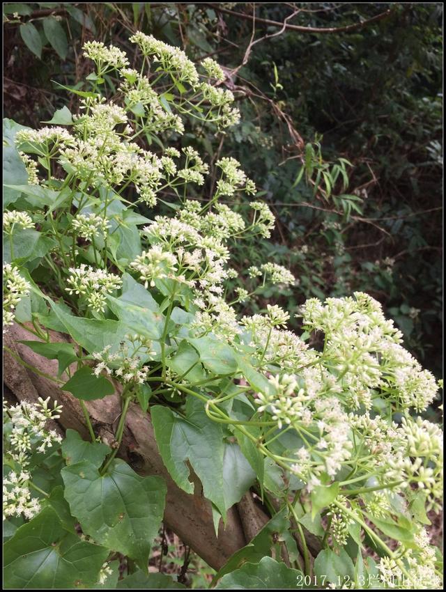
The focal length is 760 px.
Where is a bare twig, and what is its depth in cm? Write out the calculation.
Position in the image: (307, 28)
Edge pixels: (203, 5), (388, 16)
Apparent size = √((388 − 203)² + (16 − 5)²) = 185 px
Real size ≈ 24.7 cm
Distance from the camera = focal length × real size / apparent size = 760 × 24.7 / 185 = 101.5 cm
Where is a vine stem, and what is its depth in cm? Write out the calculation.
Position in the image: (118, 434)
Edge pixels: (102, 474), (129, 396)
Apparent size = √((129 − 102)² + (474 − 396)²) = 83 px
Real size ≈ 5.7 cm
Distance from the camera = focal length × real size / apparent size = 760 × 5.7 / 83 = 52.2 cm
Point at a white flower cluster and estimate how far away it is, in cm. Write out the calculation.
Position in the image: (368, 352)
Edge pixels: (310, 299), (424, 407)
Apparent size = √((424 − 310)² + (407 − 299)²) = 157 px
Real size ≈ 10.2 cm
Distance from the camera = focal length × real size / apparent size = 760 × 10.2 / 157 = 49.4 cm
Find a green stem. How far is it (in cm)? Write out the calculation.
Position in the image: (166, 336)
Edge pixels: (162, 379), (174, 288)
Apparent size = √((174 − 162)² + (379 − 288)²) = 92 px
Real size ≈ 5.7 cm
Distance from the camera = focal length × real size / apparent size = 760 × 5.7 / 92 = 47.1 cm
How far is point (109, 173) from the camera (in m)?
0.54
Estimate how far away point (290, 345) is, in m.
0.51
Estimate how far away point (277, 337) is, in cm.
51.6
